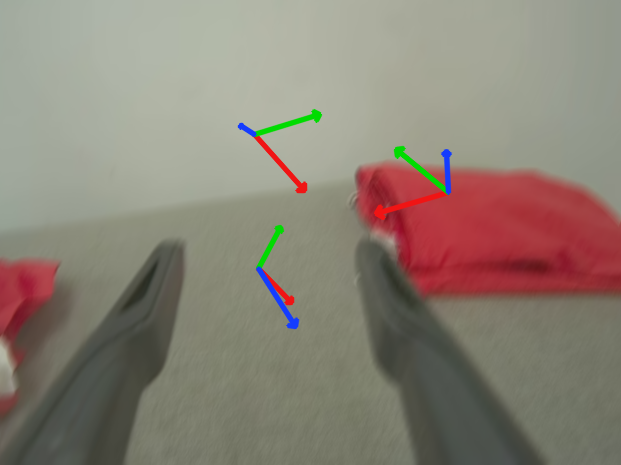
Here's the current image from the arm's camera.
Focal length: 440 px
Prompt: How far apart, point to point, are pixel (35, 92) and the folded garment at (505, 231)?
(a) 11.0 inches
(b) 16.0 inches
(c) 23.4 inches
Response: c

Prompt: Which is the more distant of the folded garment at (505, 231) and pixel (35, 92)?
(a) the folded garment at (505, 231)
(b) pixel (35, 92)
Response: b

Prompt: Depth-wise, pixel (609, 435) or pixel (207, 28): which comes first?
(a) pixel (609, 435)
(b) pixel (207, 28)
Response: a

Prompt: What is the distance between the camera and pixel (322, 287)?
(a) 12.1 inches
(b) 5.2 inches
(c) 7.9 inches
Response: a

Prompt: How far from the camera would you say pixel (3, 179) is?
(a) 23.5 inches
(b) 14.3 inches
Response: a

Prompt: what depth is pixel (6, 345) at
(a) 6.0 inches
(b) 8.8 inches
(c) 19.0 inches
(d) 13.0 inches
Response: b

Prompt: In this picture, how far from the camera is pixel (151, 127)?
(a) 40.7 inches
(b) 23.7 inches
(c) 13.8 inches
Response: b

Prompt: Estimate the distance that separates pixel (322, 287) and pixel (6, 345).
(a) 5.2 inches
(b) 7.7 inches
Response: b

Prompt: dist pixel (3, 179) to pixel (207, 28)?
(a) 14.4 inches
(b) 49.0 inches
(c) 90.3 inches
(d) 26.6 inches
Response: a

